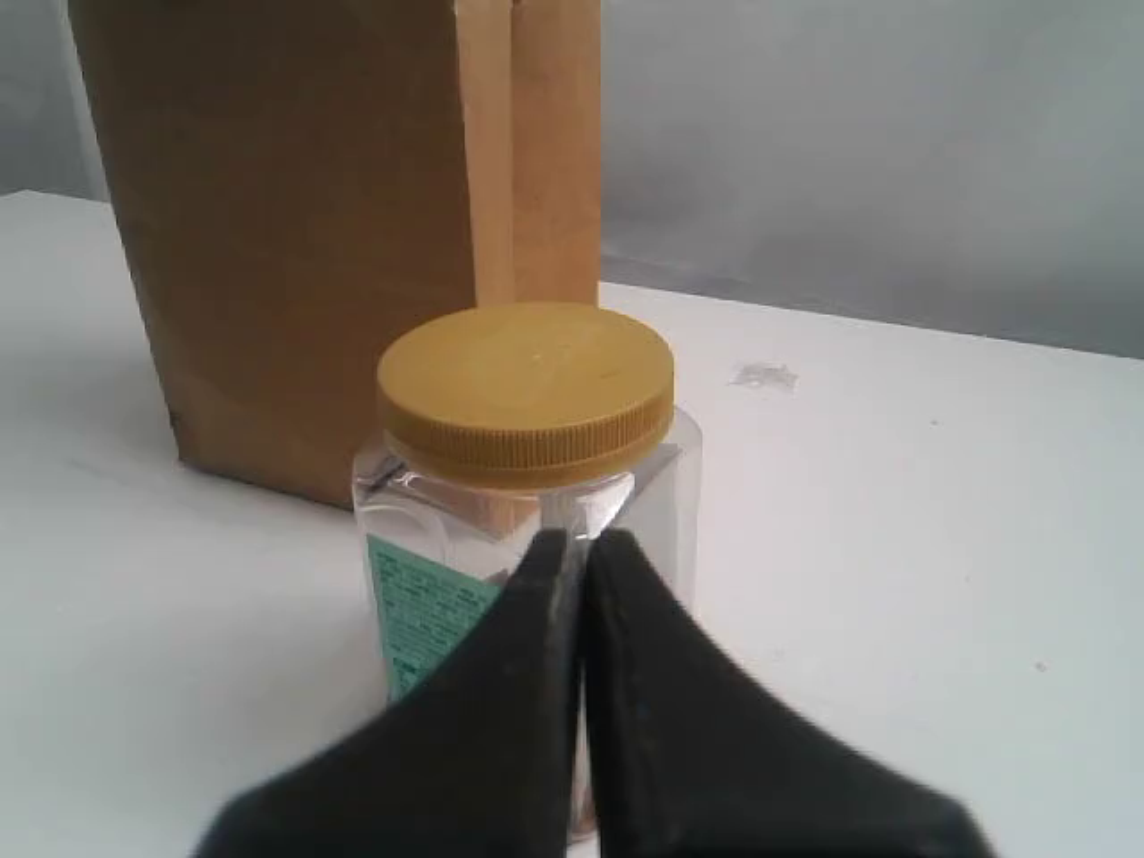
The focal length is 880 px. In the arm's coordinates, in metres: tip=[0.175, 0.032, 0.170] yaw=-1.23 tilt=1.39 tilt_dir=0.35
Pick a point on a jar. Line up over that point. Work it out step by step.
Jar: pixel (528, 449)
Going straight down, the gripper lands: below the picture
Gap right in the picture ≈ -0.013 m
Gap up in the picture ≈ 0.110 m
Picture right, in the arm's axes = (cos(yaw), sin(yaw)) = (cos(-1.23), sin(-1.23)) = (0.334, -0.942)
Picture up, in the arm's axes = (-sin(yaw), cos(yaw)) = (0.942, 0.334)
Move = gap right × picture right + gap up × picture up = -0.013 × (0.334, -0.942) + 0.110 × (0.942, 0.334) = (0.099, 0.049) m
Goal = tip + move = (0.175, 0.032) + (0.099, 0.049) = (0.274, 0.081) m
Length of the move = √(0.099² + 0.049²) = 0.110 m
Lined up before moving (within 0.02 m)? 0.110 ≥ 0.02, so no
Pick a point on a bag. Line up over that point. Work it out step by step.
Bag: pixel (306, 235)
Going straight down, the gripper lands: below the picture
Gap right in the picture ≈ -0.120 m
Gap up in the picture ≈ 0.296 m
Picture right, in the arm's axes = (cos(yaw), sin(yaw)) = (cos(-1.23), sin(-1.23)) = (0.334, -0.942)
Picture up, in the arm's axes = (-sin(yaw), cos(yaw)) = (0.942, 0.334)
Move = gap right × picture right + gap up × picture up = -0.120 × (0.334, -0.942) + 0.296 × (0.942, 0.334) = (0.239, 0.212) m
Goal = tip + move = (0.175, 0.032) + (0.239, 0.212) = (0.414, 0.244) m
Length of the move = √(0.239² + 0.212²) = 0.319 m
Lined up before moving (within 0.02 m)? 0.319 ≥ 0.02, so no
